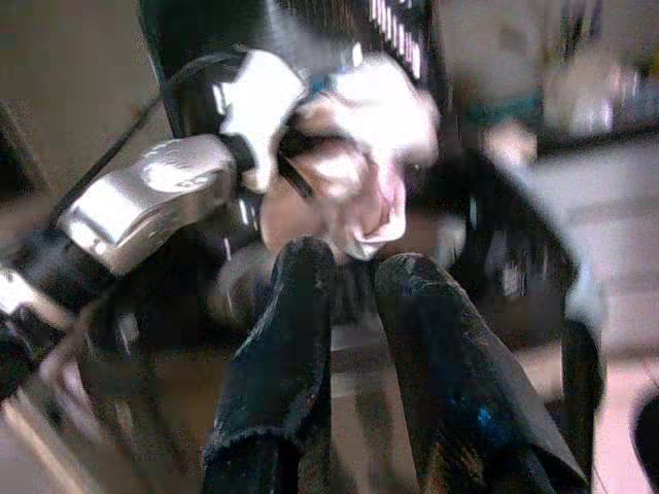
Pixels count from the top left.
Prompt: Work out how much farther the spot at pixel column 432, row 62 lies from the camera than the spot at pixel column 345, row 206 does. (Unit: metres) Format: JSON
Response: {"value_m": 0.273}

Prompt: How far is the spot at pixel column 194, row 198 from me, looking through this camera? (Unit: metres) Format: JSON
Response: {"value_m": 0.313}

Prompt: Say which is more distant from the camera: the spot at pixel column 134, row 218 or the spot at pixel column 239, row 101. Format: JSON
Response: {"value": "spot at pixel column 239, row 101"}

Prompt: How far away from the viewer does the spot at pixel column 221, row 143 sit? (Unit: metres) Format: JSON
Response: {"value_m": 0.336}

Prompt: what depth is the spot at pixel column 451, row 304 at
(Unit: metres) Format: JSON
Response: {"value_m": 0.074}

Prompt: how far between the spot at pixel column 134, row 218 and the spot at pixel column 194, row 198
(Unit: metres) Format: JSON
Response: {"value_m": 0.052}

